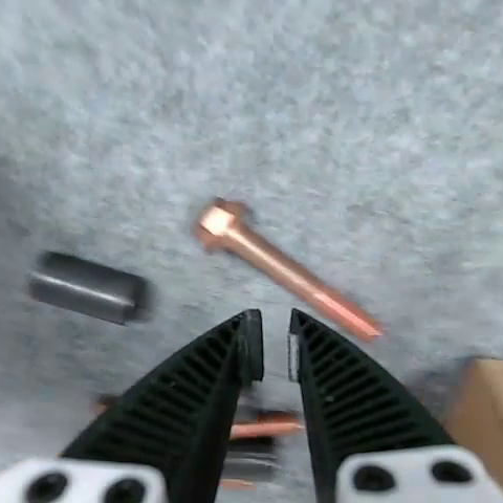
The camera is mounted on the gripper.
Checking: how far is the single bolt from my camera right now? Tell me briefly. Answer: Somewhere near 15.3 centimeters.
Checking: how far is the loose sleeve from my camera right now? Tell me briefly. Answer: Somewhere near 15.6 centimeters.
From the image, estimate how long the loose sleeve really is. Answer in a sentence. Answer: It's about 4.1 centimeters long.
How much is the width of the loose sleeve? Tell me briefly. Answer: Roughly 1.7 centimeters.
